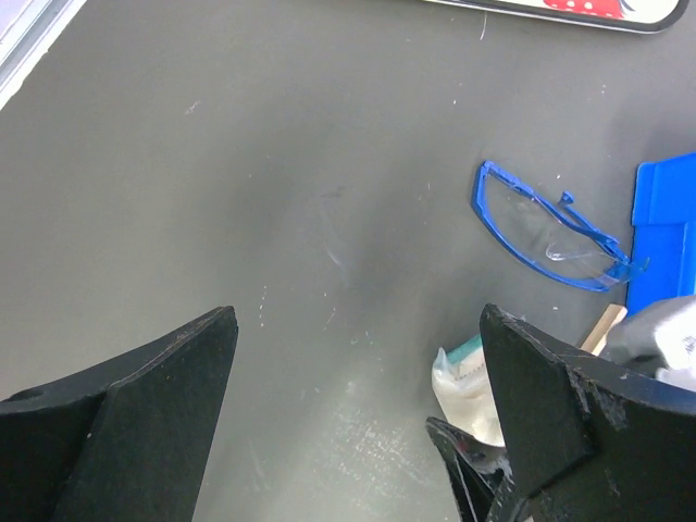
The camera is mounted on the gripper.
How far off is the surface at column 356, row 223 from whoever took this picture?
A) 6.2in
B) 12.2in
B
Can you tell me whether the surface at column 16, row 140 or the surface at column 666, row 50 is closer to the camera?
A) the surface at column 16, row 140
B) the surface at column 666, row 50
A
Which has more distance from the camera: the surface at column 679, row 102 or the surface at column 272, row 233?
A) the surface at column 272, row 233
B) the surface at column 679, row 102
B
